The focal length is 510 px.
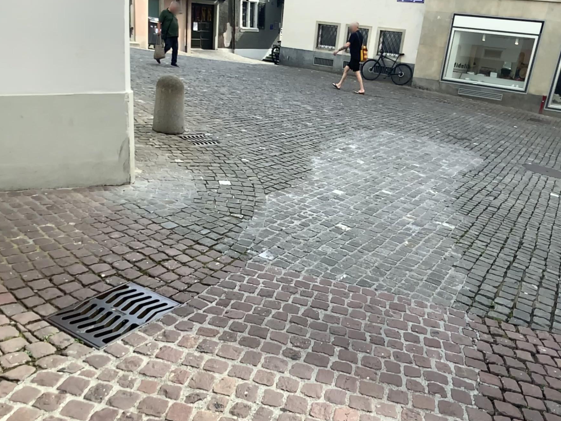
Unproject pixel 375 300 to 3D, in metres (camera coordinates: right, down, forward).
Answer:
(0.57, 0.54, 3.05)

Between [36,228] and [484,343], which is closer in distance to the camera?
[484,343]

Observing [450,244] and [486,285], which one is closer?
[486,285]

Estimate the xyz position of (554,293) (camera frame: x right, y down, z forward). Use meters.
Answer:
(1.96, 0.59, 3.66)

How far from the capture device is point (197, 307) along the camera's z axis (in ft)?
8.76

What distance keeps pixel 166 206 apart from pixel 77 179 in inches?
29.2

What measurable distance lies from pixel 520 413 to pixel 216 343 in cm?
139

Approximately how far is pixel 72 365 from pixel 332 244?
217cm

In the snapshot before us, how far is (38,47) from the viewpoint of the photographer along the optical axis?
3.58m

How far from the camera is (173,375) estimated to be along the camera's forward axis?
83.7 inches

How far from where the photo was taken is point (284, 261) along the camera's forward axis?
342 centimetres

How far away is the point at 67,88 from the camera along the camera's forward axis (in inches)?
149

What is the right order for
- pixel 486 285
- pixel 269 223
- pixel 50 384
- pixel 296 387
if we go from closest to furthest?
pixel 50 384 → pixel 296 387 → pixel 486 285 → pixel 269 223

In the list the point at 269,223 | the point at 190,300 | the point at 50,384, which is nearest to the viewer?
the point at 50,384

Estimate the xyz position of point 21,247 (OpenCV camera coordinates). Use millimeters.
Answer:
(-1517, 217, 2987)

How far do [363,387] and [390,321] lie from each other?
0.67 meters

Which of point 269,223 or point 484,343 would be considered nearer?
point 484,343

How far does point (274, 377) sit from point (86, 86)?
2761 mm

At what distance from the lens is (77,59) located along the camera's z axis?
3769 millimetres

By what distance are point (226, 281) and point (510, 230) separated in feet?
10.5

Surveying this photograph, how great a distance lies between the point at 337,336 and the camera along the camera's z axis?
2.60 m

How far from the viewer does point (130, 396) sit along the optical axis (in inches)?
77.4

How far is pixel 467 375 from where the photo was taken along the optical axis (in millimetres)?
2444
